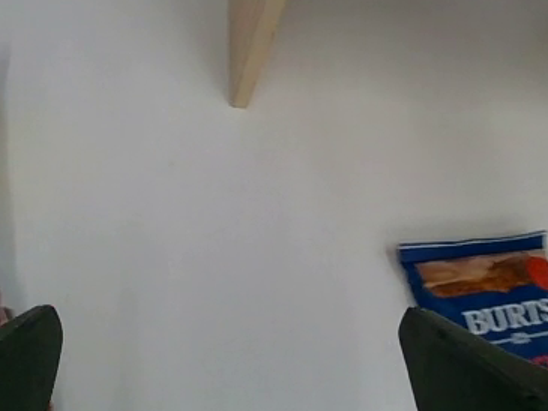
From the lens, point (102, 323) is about 39.5 cm away.
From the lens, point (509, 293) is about 46.0 cm away.
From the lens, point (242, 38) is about 47.7 cm away.
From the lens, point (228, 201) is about 46.3 cm away.
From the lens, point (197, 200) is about 45.7 cm away.
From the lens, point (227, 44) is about 53.6 cm away.
